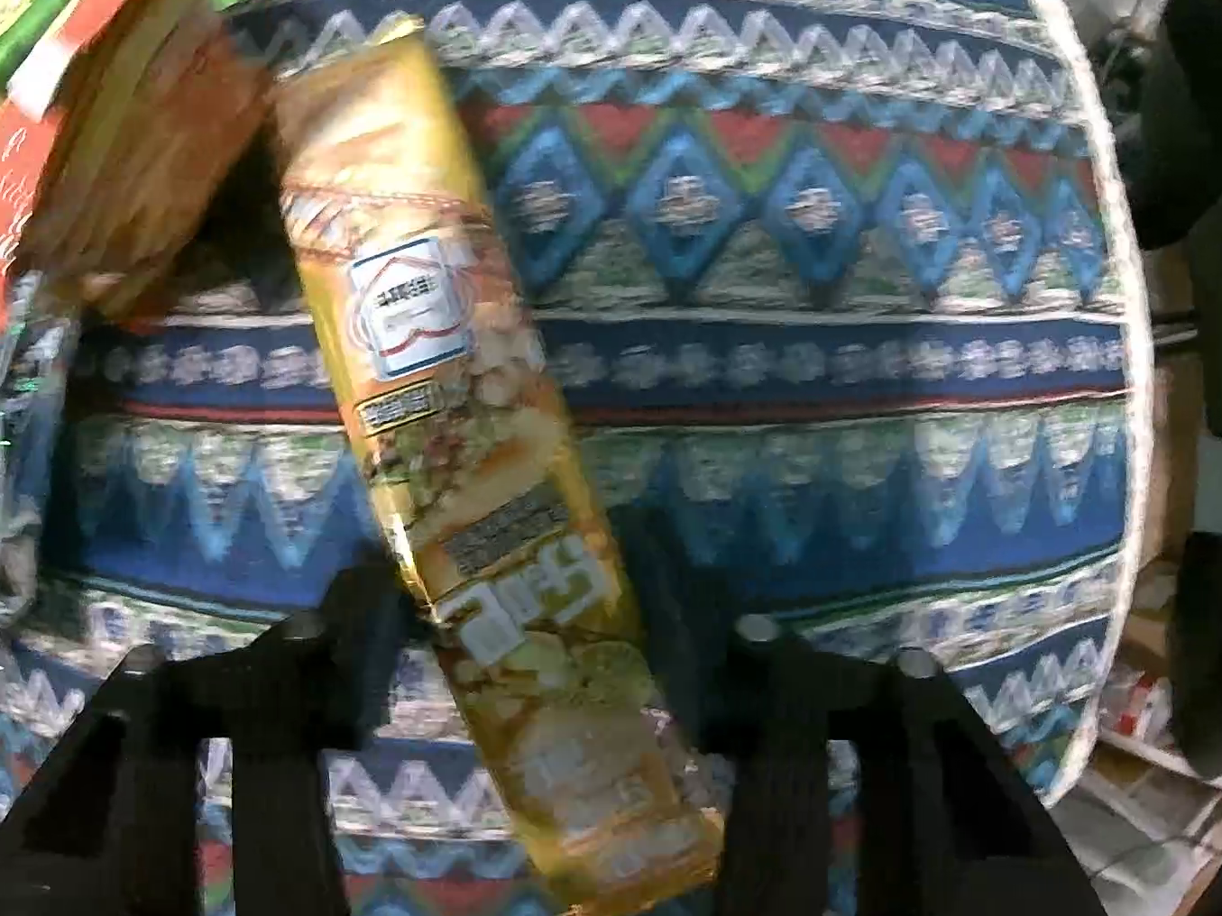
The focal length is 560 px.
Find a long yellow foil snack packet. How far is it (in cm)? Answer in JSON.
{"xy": [464, 379], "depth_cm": 10.2}
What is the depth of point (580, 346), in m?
0.13
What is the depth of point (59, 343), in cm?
12.1
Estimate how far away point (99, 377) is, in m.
0.13
